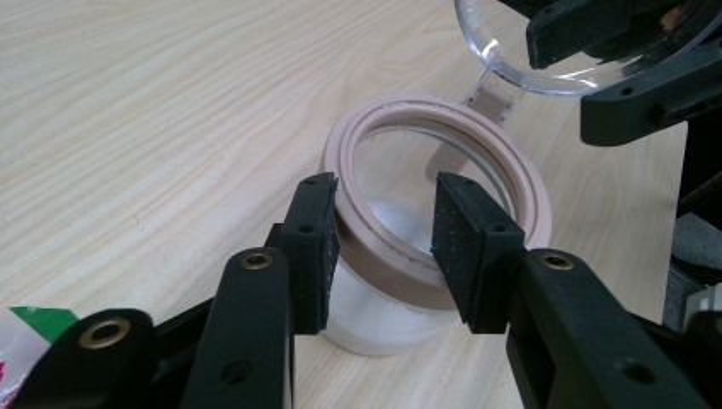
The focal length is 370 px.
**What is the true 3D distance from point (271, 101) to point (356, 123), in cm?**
roughly 14.9 cm

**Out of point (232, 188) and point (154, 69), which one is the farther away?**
That's point (154, 69).

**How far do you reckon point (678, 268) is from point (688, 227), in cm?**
It's about 20.5 cm.

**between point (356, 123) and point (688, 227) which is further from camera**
Point (688, 227) is deeper.

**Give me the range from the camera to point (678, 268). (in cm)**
Approximately 112.8 cm.

